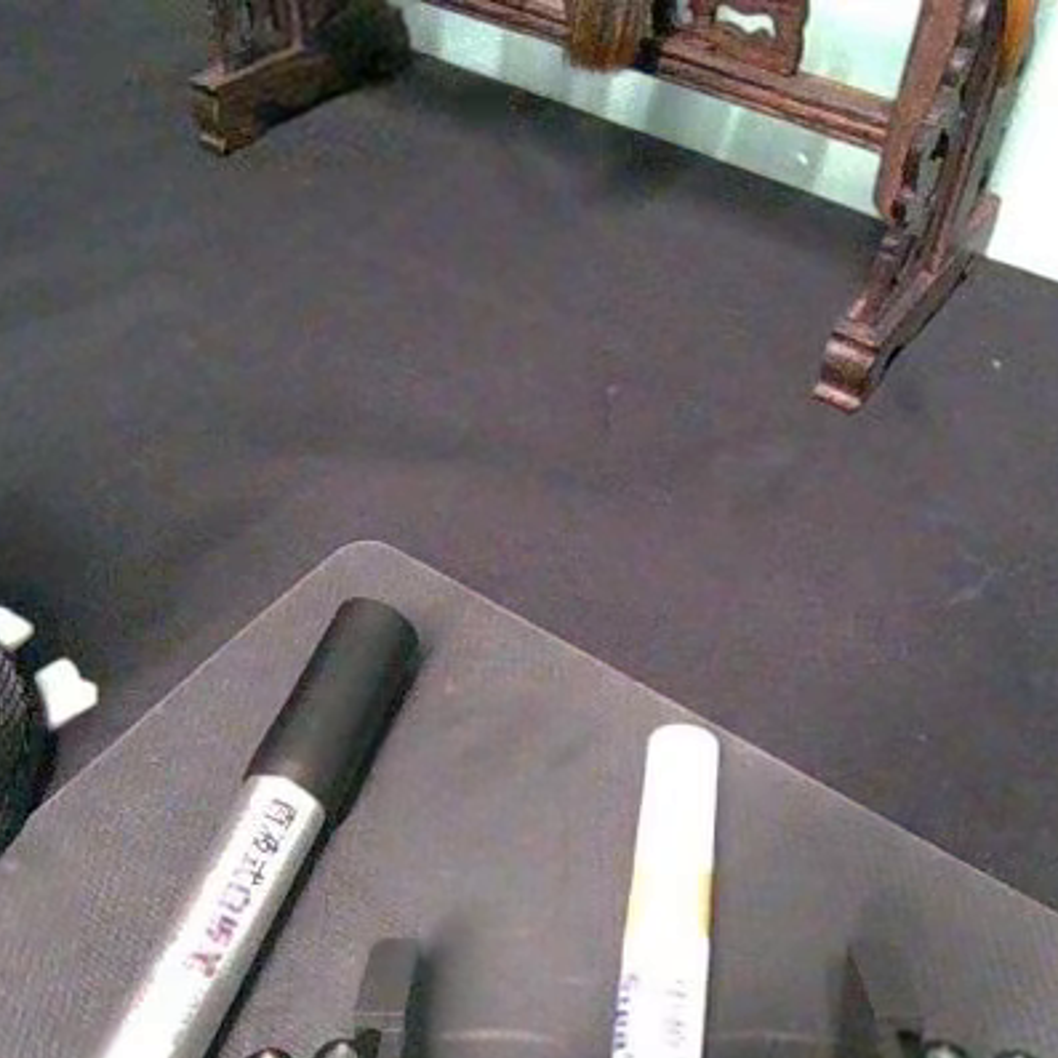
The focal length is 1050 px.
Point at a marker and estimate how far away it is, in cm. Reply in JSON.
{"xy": [315, 752], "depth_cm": 20.2}
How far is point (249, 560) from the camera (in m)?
0.256
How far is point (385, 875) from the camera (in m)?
0.203
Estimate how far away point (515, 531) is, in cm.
26.3
